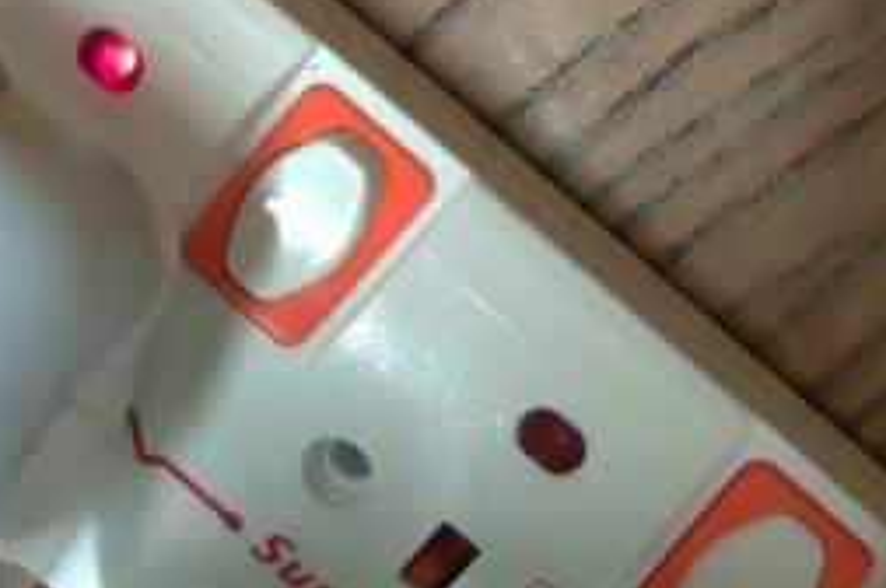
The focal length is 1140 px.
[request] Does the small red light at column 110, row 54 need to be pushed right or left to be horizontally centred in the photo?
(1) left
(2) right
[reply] 2
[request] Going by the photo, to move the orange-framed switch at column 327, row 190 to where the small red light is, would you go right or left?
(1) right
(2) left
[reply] 2
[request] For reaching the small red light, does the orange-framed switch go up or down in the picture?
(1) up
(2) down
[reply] 1
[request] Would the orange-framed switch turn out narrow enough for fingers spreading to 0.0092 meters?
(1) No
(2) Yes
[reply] 1
